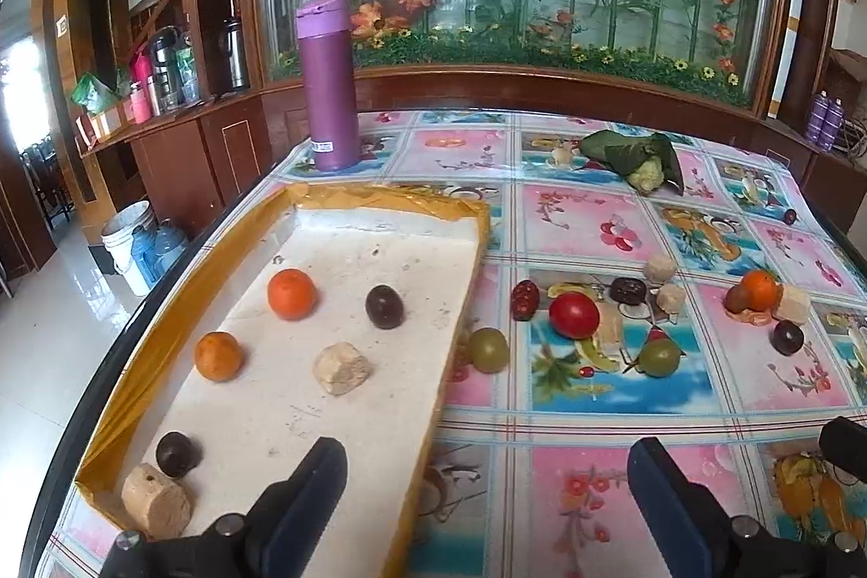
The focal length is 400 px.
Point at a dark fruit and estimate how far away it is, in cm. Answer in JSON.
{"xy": [385, 308], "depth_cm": 24.5}
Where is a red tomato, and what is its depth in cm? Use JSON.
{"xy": [573, 311], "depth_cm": 24.2}
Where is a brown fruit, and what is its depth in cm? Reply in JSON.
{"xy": [218, 352], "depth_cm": 20.4}
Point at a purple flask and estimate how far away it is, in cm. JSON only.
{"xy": [323, 19], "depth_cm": 30.1}
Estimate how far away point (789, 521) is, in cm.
16.3
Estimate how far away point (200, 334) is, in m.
0.229
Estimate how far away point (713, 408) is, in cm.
22.1
